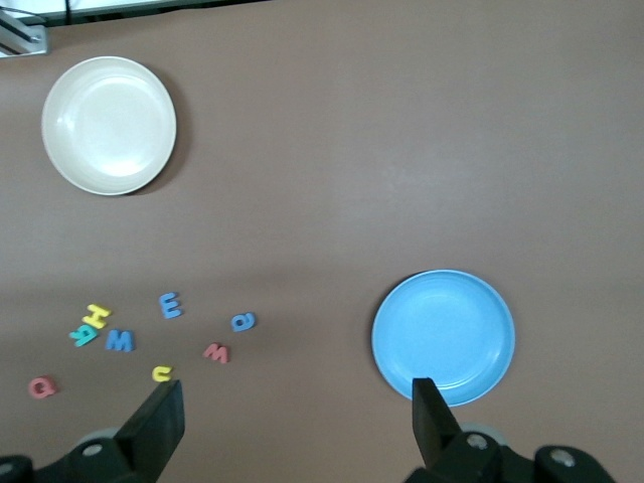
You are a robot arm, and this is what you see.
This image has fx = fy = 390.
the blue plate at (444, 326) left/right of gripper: Right.
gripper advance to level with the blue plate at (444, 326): 15.4 inches.
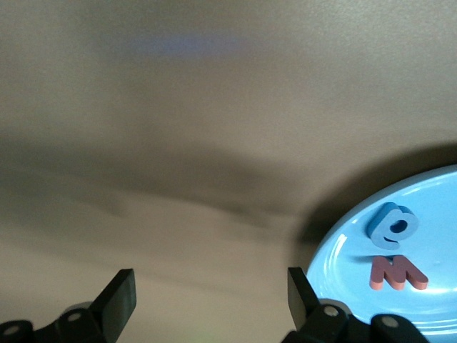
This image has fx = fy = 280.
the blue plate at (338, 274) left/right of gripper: Right.
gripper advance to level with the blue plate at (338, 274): 1.8 inches.
